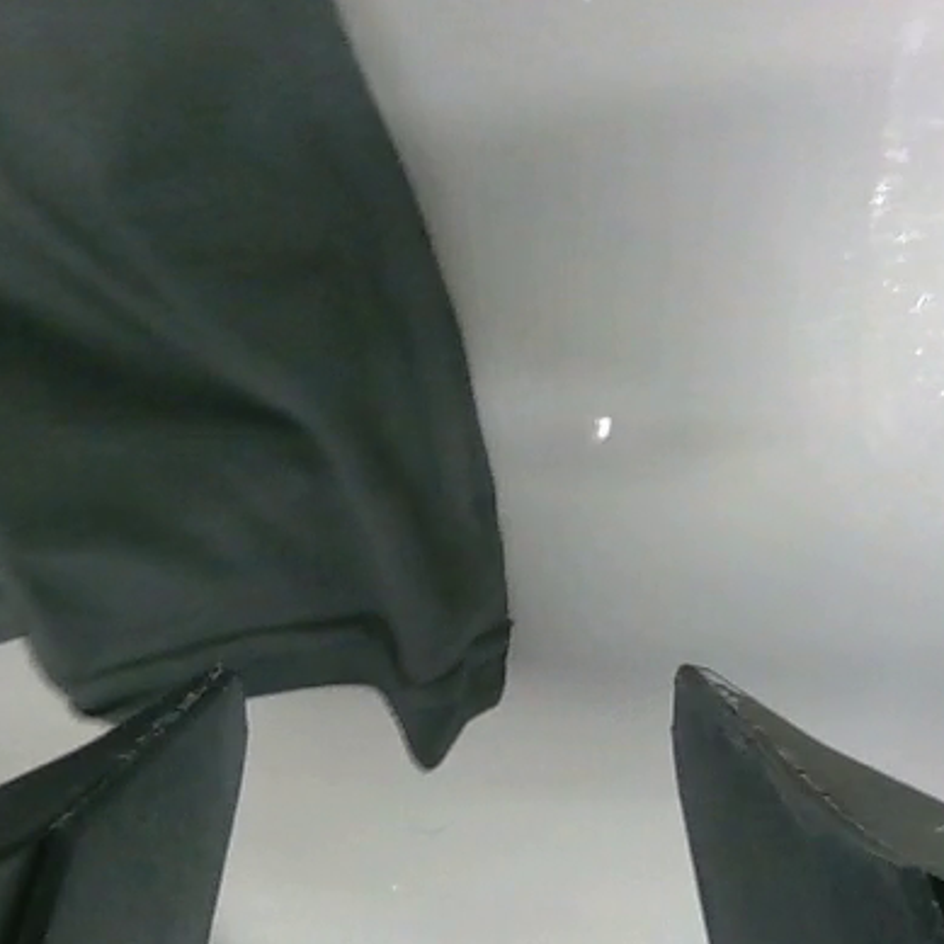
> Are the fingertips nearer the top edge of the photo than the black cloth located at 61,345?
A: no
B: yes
A
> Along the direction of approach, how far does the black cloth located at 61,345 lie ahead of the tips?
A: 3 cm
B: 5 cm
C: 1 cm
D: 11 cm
B
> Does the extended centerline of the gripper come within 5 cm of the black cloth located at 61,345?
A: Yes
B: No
B
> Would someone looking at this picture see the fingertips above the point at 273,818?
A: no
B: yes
B
